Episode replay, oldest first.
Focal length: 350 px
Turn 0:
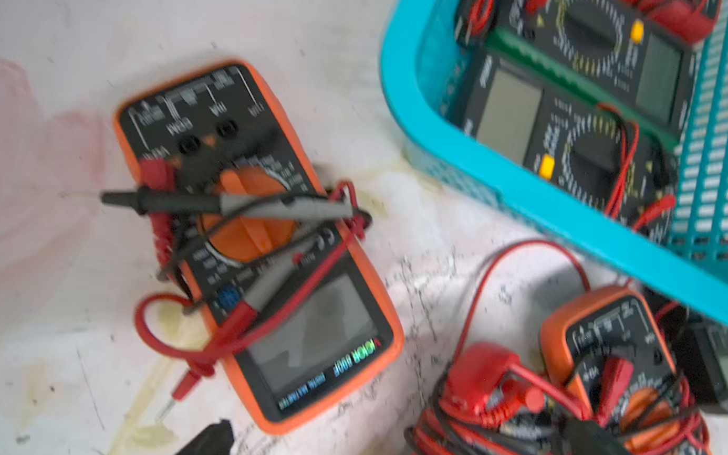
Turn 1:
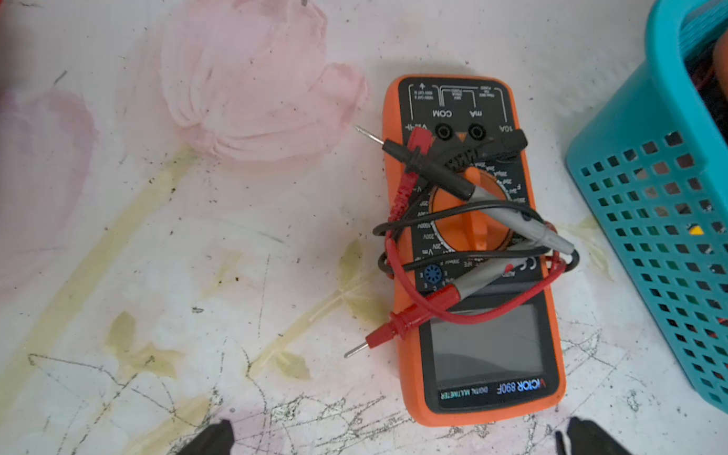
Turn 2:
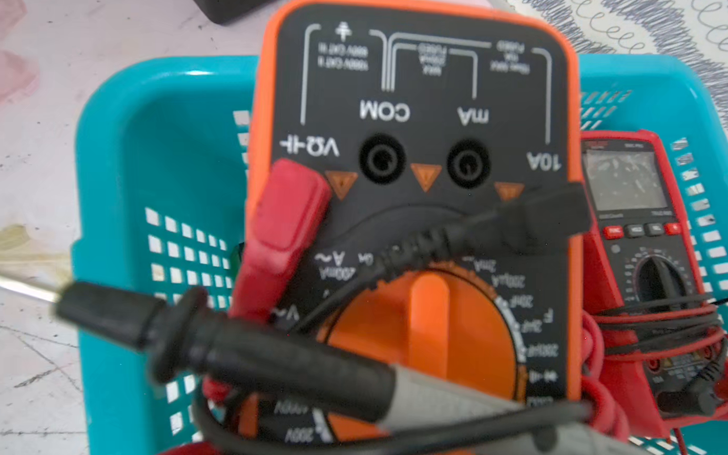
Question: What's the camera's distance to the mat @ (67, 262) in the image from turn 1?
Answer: 18.5 cm.

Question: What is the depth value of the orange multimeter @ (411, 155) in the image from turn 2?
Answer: 7.7 cm.

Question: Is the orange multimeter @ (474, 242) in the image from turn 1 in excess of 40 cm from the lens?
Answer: No.

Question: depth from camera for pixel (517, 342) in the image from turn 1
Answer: 16.3 cm.

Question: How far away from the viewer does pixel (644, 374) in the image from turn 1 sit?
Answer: 21.5 cm.

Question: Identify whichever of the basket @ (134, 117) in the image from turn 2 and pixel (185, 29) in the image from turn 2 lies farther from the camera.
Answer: Pixel (185, 29) in the image from turn 2.

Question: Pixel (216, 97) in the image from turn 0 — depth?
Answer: 19.1 cm.

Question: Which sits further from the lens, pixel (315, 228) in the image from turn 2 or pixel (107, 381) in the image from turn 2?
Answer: Pixel (107, 381) in the image from turn 2.

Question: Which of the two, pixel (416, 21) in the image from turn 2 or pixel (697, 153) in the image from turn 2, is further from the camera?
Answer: Pixel (697, 153) in the image from turn 2.

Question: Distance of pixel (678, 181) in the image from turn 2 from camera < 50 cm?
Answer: Yes.

